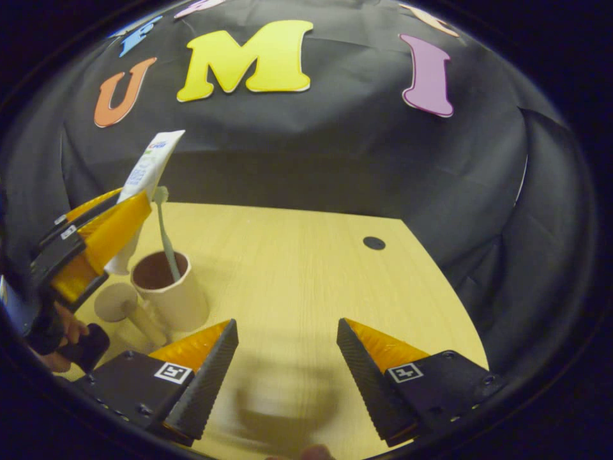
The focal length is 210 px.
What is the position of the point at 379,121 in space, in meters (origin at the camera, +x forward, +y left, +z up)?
(0.368, -0.165, 0.269)

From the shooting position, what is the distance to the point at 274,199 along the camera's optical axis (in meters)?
0.501

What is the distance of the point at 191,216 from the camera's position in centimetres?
45.6

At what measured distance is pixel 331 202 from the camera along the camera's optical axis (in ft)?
1.630

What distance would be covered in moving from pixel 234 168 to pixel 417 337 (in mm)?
528

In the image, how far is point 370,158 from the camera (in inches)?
16.64

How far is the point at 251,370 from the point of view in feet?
0.549

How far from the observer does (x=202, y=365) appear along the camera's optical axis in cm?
6.9

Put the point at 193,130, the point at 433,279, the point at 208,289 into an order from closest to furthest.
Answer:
the point at 208,289
the point at 433,279
the point at 193,130

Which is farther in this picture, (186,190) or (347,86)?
(186,190)

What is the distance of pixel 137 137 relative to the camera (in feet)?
1.268

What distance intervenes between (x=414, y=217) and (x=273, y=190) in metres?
0.377

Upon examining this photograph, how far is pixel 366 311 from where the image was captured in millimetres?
258

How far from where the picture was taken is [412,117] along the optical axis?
348mm

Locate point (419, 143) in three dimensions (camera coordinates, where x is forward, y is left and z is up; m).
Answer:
(0.382, -0.267, 0.227)

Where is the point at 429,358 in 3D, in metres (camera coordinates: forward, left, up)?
(0.065, -0.061, -0.068)

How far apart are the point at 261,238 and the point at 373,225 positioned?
26.4cm

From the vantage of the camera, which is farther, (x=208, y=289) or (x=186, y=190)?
(x=186, y=190)

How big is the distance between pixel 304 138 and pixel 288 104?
0.324 ft

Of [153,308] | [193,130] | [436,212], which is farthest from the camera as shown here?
[436,212]

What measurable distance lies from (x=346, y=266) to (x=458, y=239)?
0.430 metres

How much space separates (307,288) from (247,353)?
139 mm

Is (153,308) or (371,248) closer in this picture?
(153,308)
